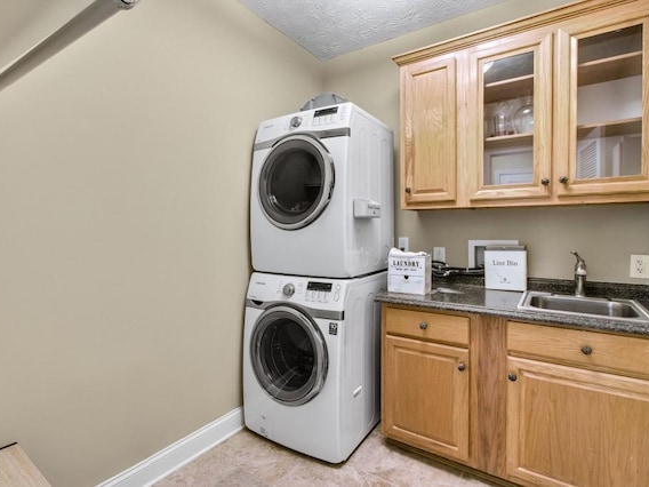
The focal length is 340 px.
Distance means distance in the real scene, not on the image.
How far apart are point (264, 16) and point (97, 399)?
93.9 inches

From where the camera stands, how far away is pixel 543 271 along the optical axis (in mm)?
2040

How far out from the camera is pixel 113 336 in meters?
1.58

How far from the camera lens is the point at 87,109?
4.86 ft

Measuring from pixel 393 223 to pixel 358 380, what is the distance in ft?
3.66

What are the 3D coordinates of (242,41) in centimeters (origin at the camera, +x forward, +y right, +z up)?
(218, -51, 127)

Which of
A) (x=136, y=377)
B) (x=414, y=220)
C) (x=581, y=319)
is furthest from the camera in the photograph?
(x=414, y=220)

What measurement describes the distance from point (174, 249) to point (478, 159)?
1.74 meters

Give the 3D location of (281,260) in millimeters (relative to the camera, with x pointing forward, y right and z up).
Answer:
(2058, -254, -98)

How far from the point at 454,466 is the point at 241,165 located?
2074 mm

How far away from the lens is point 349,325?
184cm

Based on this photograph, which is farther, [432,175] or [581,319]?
[432,175]

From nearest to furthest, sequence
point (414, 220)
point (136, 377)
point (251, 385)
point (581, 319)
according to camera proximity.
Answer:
point (581, 319)
point (136, 377)
point (251, 385)
point (414, 220)

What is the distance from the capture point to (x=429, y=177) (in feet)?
6.91

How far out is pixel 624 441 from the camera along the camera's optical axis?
4.33 feet

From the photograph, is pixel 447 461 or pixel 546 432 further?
pixel 447 461

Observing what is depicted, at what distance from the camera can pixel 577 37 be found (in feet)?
5.47

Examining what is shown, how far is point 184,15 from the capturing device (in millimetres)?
1839

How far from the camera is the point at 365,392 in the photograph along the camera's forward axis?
2.01m

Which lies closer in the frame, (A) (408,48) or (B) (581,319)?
(B) (581,319)

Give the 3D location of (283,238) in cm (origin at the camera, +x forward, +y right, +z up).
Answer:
(203, -24, 3)

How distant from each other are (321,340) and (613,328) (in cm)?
125

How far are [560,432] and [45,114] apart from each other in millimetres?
2468
